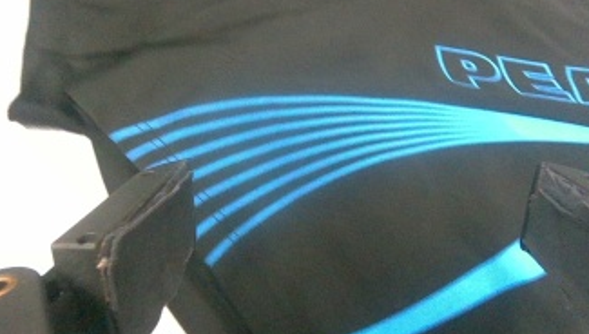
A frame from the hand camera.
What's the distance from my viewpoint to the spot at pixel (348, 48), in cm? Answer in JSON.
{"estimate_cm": 20.0}

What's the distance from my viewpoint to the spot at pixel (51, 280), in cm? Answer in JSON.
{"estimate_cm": 6.5}

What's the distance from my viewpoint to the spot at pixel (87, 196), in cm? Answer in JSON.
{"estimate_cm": 15.7}

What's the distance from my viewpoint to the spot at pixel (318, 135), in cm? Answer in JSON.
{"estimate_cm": 16.5}

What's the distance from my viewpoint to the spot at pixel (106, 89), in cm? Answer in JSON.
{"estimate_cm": 17.2}

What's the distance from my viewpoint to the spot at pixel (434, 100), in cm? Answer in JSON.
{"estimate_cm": 18.0}

